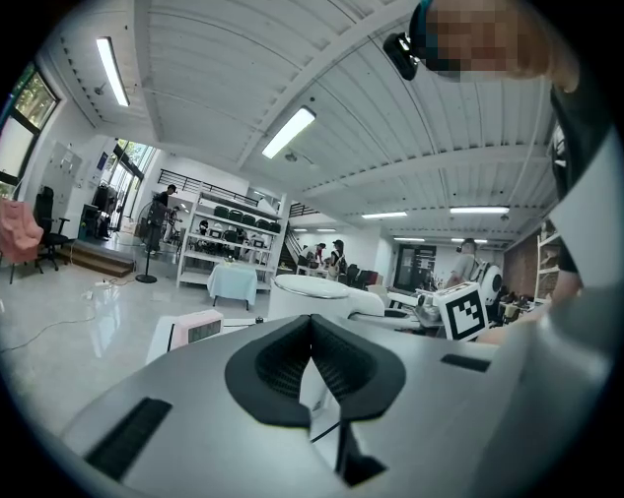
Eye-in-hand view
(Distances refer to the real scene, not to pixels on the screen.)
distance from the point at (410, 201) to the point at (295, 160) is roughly 2.8 m
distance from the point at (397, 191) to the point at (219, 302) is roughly 4.1 m
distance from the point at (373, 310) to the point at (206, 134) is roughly 3.4 m
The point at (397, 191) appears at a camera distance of 2.9 m.
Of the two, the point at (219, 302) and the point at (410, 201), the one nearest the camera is the point at (219, 302).
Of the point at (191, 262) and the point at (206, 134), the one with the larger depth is the point at (191, 262).
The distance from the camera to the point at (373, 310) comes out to 0.2 m.
